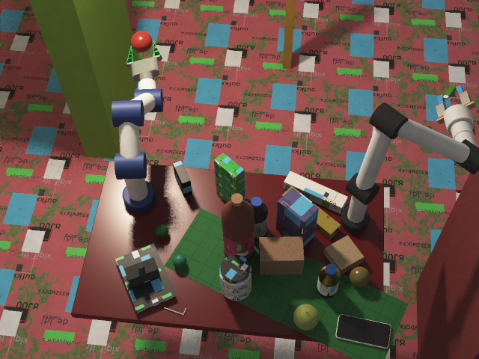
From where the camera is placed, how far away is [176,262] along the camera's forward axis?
199.4cm

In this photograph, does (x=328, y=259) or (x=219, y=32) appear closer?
(x=328, y=259)

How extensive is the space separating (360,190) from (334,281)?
0.836ft

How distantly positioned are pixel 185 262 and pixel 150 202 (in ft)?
0.74

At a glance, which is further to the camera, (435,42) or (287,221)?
(435,42)

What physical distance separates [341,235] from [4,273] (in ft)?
4.81

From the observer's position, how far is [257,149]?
311.4 cm

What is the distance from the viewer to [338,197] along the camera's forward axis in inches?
82.43

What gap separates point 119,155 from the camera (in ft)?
6.46

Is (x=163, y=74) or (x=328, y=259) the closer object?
(x=328, y=259)

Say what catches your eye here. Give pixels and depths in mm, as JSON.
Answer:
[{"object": "box", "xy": [281, 255], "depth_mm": 1939}]

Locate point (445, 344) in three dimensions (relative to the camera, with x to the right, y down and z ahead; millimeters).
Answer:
(643, 515, 2201)

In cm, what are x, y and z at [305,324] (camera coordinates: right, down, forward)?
(17.6, 38.4, 187.3)

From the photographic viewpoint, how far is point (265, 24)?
11.518 feet

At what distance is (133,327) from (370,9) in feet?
6.48

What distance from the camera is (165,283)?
6.480 ft

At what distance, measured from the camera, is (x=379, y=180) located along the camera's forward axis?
9.907 ft

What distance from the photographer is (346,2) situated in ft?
11.74
